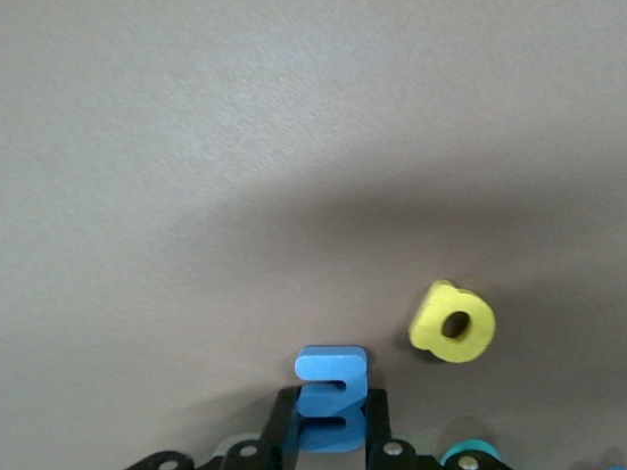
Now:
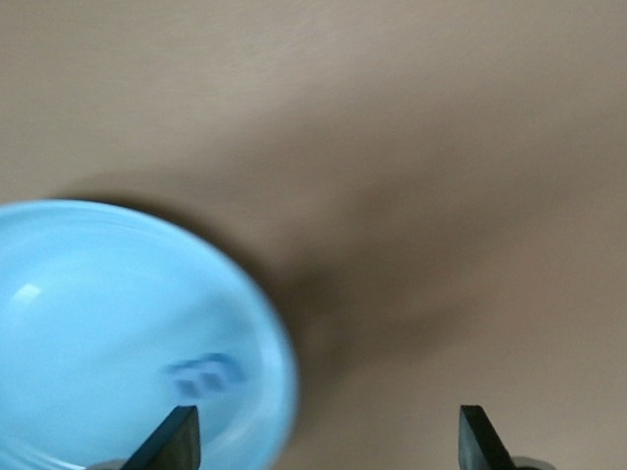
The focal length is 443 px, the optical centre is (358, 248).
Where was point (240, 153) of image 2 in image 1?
out of view
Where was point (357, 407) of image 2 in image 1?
out of view
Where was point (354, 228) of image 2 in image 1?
out of view
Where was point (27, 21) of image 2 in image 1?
out of view
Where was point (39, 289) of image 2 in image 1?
out of view
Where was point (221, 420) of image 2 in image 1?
out of view
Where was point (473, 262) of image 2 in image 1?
out of view
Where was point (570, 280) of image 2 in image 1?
[66, 464]
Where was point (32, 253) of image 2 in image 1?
out of view
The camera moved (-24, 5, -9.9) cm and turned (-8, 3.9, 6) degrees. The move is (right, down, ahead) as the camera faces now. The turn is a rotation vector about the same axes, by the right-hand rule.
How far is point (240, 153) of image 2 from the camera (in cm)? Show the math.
Same point in image 1: out of view, so can't triangulate
Depth by eye ≈ 22.2 cm
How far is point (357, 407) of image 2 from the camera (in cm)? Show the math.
Same point in image 1: out of view, so can't triangulate
Depth by eye ≈ 27.7 cm
